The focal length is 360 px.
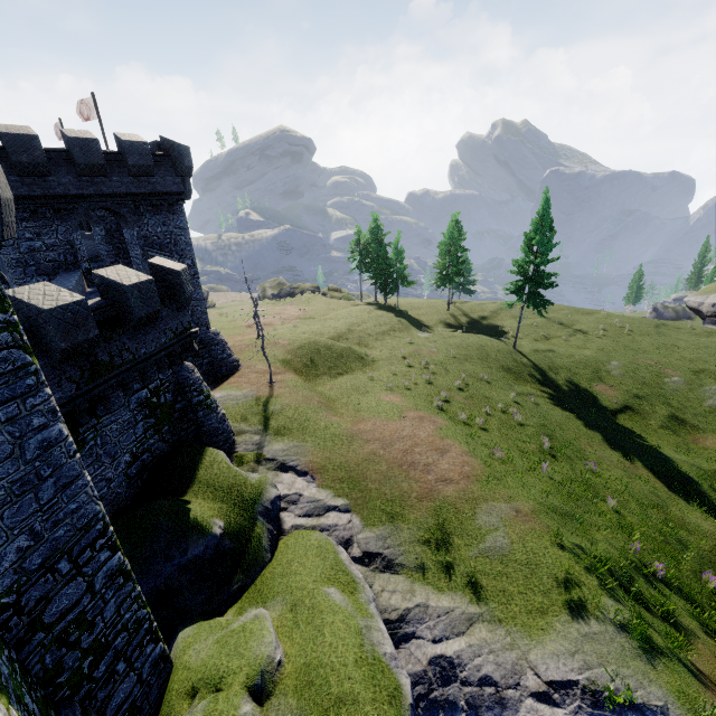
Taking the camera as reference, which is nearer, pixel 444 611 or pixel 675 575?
pixel 444 611

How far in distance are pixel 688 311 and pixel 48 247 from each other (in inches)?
3793

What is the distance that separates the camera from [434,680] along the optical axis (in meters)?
11.5

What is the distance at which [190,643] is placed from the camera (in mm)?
11281

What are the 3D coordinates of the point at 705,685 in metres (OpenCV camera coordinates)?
(10.04, 9.46, 10.35)

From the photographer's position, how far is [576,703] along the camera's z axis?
9766 mm

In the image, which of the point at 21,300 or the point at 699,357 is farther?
the point at 699,357

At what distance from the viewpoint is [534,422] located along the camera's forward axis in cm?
2602

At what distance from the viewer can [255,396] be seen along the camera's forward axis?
24109 mm

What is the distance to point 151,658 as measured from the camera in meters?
9.83

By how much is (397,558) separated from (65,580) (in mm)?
11309

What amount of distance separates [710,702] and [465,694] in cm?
638

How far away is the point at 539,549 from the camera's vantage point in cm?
1380

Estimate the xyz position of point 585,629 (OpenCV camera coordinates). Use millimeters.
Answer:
(7110, 8472, 11180)

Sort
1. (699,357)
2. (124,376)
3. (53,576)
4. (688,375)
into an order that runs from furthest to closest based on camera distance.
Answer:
(699,357) → (688,375) → (124,376) → (53,576)

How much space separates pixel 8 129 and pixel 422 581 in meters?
27.6

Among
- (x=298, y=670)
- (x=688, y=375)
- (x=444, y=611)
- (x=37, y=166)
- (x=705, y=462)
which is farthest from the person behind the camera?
(x=688, y=375)

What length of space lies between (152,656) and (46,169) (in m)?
22.1

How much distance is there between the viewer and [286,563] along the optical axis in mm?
13812

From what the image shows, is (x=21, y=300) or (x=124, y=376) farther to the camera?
(x=124, y=376)

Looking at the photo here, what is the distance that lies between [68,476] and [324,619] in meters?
8.05

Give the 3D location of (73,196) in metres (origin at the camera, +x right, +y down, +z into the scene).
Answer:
(-15.47, -8.78, 19.45)

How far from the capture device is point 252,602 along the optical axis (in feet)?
41.9
